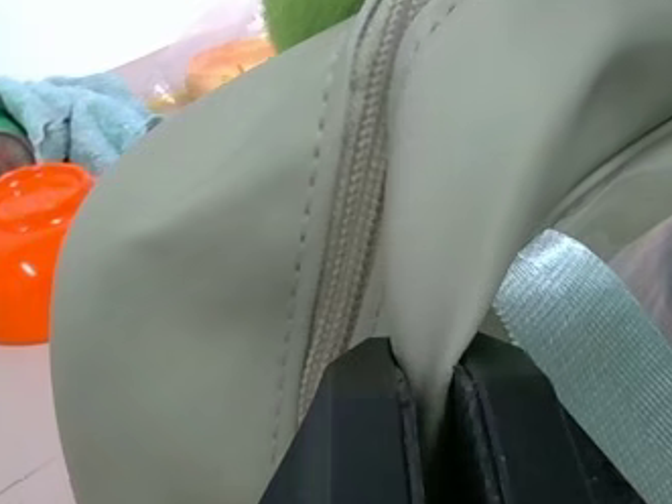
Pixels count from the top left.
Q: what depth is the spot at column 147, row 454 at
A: Approximately 12.4 cm
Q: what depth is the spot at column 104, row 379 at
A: Approximately 12.5 cm
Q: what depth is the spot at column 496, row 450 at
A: Approximately 6.9 cm
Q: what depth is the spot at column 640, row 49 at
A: Approximately 11.3 cm
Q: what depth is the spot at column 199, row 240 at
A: Approximately 11.5 cm
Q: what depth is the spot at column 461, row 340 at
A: Approximately 8.8 cm
